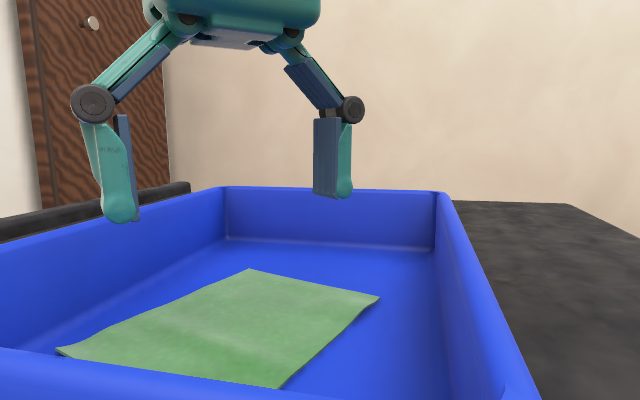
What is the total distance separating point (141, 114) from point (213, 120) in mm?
316

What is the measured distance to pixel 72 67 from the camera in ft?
4.24

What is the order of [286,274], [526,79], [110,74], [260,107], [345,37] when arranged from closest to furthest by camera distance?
[110,74] → [286,274] → [526,79] → [345,37] → [260,107]

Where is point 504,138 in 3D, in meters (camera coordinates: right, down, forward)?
(0.716, -0.239, 1.547)

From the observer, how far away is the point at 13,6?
45.89 inches

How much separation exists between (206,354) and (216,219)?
20.1cm

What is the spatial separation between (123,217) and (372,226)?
235 mm

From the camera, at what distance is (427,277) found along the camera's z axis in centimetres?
29.0

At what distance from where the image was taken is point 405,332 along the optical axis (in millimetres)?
211

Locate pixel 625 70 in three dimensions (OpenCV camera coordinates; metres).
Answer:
(1.085, -0.460, 1.417)

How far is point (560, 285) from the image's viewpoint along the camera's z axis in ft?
0.95

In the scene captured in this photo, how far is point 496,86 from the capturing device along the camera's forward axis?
152.4 cm

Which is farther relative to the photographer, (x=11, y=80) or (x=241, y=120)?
(x=241, y=120)

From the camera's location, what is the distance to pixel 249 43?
197 mm

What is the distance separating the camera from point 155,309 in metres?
0.24

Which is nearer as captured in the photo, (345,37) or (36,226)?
(36,226)

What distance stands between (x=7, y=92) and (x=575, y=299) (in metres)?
1.45

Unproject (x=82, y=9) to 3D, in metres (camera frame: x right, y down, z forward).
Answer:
(-0.788, -0.632, 1.323)

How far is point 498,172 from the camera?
5.159 ft

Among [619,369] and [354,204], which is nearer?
[619,369]

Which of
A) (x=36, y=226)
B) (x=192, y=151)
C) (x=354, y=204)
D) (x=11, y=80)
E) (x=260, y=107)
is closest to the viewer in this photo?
(x=354, y=204)

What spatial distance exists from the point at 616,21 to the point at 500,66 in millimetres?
393

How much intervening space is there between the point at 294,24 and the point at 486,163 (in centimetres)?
155.0
